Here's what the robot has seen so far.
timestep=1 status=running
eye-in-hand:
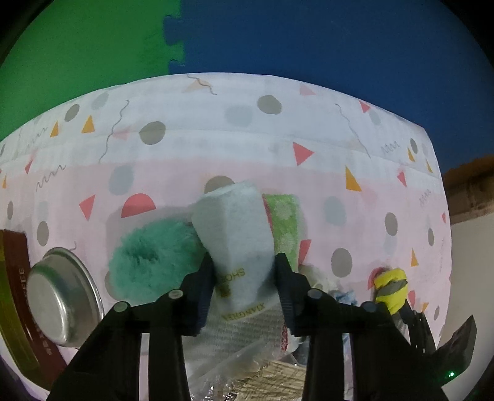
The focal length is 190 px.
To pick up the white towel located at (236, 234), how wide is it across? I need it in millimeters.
38 mm.
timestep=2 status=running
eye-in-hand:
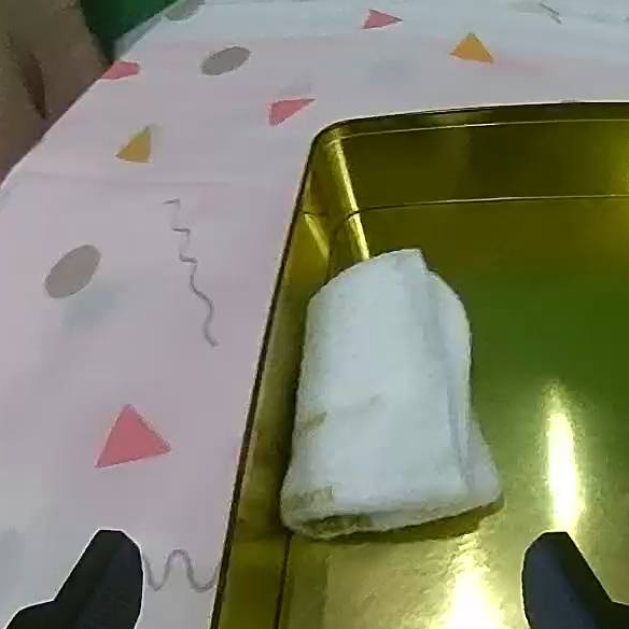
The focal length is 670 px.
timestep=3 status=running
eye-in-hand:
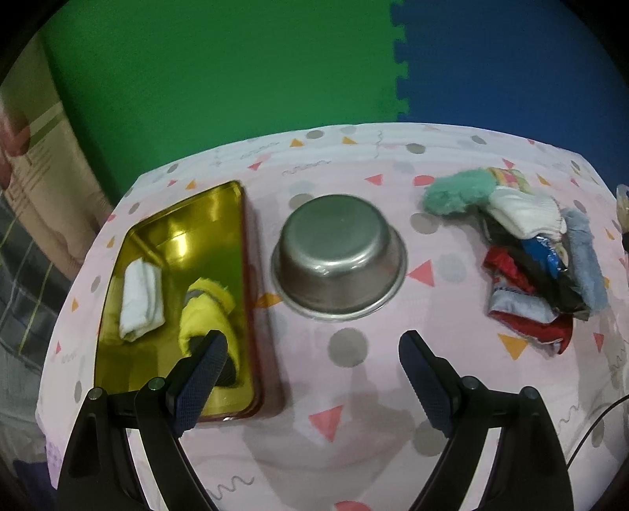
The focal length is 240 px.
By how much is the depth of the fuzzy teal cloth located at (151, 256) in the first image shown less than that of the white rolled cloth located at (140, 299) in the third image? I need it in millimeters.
83 mm.
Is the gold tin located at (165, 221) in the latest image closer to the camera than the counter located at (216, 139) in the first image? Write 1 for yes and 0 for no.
0
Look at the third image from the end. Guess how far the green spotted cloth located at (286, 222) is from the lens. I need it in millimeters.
153 mm.
